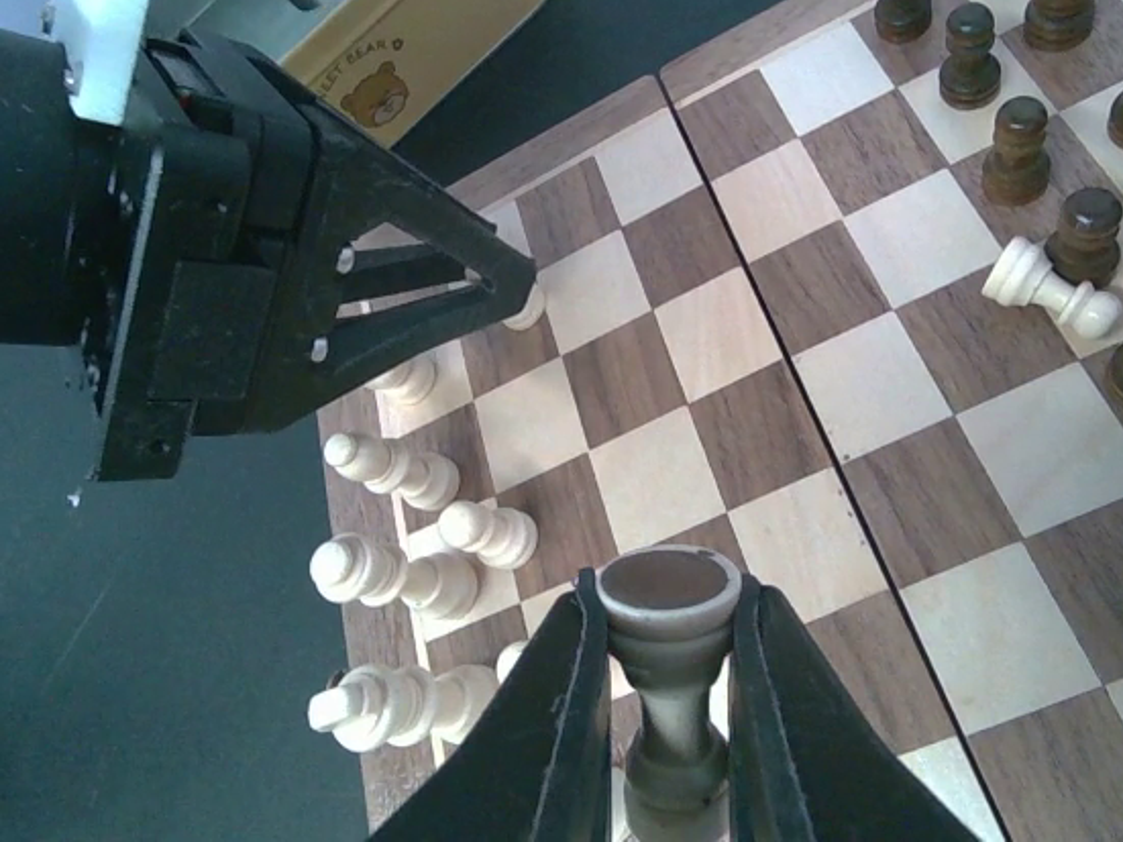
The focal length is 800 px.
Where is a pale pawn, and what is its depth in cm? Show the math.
Position in the image: (1022, 280)
Edge pixels: (998, 263), (1108, 329)
Size in the image = √((1108 − 998)² + (329 − 263)²) = 128 px
Actual size ≈ 2.7 cm
Distance = focal length × actual size / size in the image = 800 × 2.7 / 128 = 16.9 cm
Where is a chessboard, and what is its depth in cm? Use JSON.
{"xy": [767, 374], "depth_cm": 20.3}
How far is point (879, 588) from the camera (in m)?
0.175
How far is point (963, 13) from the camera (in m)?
0.192
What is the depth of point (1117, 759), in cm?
14.8
